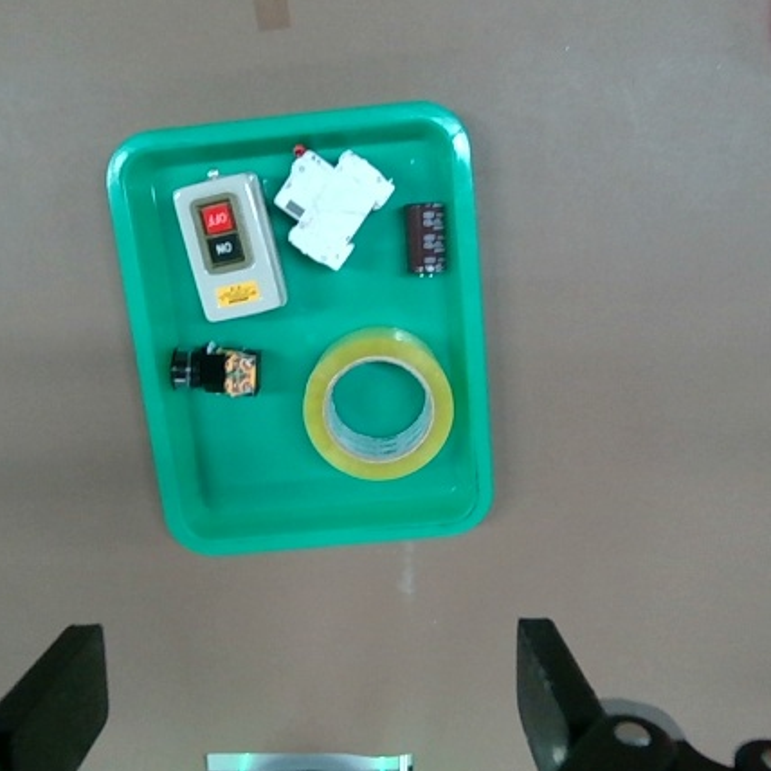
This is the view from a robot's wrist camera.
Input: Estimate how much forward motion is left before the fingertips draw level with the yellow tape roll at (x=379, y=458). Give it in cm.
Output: Around 36.8 cm to go.
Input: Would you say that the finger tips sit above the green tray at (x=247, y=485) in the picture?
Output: No.
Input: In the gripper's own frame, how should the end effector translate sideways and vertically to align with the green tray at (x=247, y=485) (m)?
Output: The in-plane displacement from the gripper axis to the green tray at (x=247, y=485) amounts to 0.084 m to the left and 0.070 m down.
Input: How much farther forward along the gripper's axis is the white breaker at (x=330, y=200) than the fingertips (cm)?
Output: About 34.8 cm, forward only.
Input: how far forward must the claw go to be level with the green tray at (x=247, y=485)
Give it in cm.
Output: The green tray at (x=247, y=485) is 41.8 cm ahead.
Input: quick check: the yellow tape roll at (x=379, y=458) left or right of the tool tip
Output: The yellow tape roll at (x=379, y=458)? right.
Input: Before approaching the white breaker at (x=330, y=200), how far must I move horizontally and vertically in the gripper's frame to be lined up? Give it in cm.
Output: The sideways and vertical offset from the gripper's axis to the white breaker at (x=330, y=200) is 1.0 cm to the left and 15.4 cm up.
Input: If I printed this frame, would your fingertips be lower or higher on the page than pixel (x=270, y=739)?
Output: The fingertips are higher in the frame.
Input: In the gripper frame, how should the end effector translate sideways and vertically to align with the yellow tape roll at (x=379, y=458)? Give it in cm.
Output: Shift 2.5 cm to the right and 3.6 cm down.
